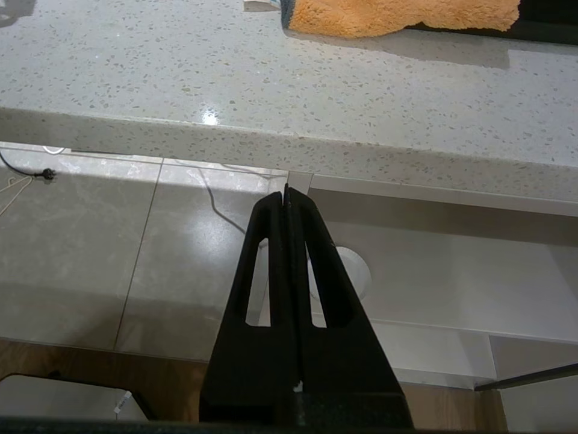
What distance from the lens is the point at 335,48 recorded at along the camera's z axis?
28.8cm

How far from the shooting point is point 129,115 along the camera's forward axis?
0.23m

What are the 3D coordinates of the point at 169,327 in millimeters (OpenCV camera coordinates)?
(-307, 283, 960)

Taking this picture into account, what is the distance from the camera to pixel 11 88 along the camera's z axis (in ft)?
0.78

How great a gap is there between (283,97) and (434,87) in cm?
10.6

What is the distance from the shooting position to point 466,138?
25.8 cm

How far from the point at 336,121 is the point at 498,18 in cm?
15.0

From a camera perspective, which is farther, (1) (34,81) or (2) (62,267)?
(2) (62,267)

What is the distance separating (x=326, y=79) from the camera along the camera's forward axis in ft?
0.88

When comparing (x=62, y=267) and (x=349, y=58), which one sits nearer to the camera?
(x=349, y=58)

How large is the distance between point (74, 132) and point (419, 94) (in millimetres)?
227

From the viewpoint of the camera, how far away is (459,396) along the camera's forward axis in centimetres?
101.1

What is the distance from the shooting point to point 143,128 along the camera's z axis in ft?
0.75

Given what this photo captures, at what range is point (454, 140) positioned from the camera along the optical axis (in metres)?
0.26

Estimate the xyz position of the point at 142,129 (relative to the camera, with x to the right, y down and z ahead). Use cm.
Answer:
(-8.9, -5.3, 22.8)

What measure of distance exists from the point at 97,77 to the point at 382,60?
20.0 cm

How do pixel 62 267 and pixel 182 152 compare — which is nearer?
pixel 182 152

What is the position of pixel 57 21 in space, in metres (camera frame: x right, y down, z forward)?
(-0.176, -0.149, 0.276)

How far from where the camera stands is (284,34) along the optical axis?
0.29 m

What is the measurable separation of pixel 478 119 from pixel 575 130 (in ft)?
0.21

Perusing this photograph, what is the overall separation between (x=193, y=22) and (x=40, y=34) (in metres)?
0.11
